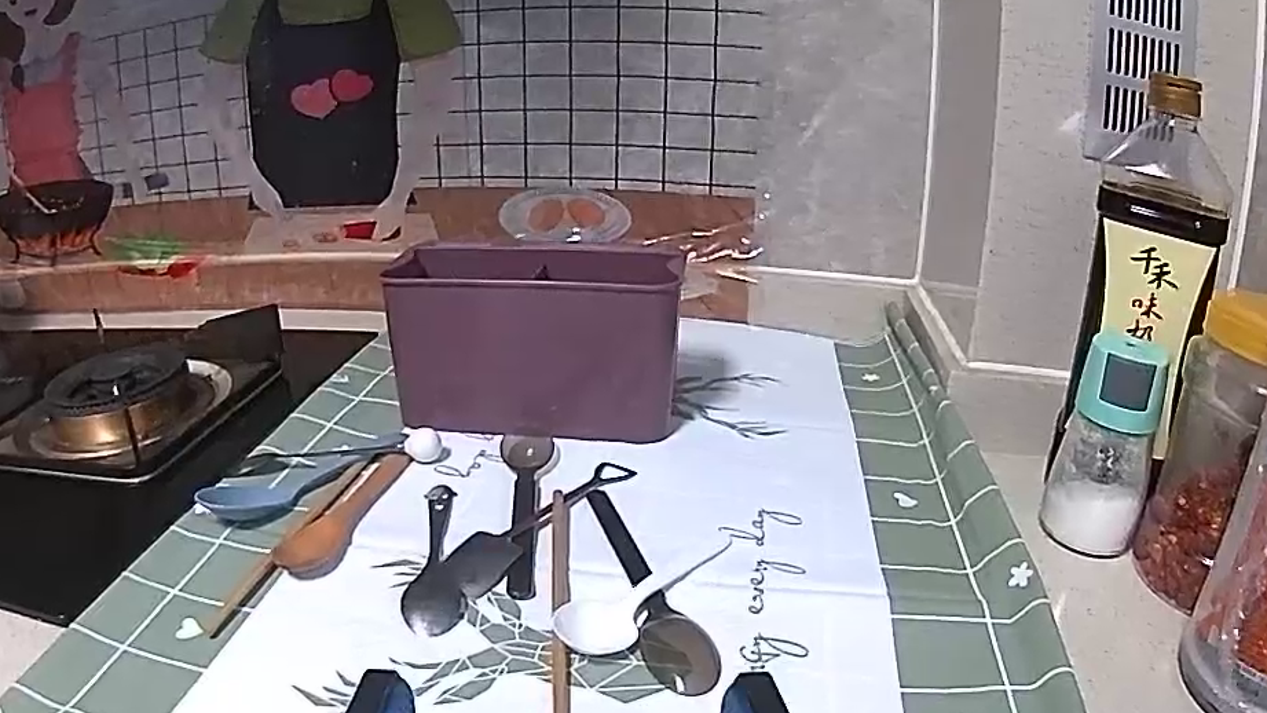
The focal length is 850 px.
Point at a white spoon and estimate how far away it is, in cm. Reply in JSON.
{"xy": [596, 631], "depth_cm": 36.7}
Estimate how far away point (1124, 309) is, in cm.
40.1
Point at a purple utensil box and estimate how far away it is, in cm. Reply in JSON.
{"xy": [512, 339], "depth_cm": 51.7}
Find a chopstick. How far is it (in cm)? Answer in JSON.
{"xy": [557, 512], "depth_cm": 45.6}
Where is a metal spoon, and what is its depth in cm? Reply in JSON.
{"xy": [435, 599], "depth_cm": 39.5}
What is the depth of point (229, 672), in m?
0.35
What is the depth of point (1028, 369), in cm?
50.5
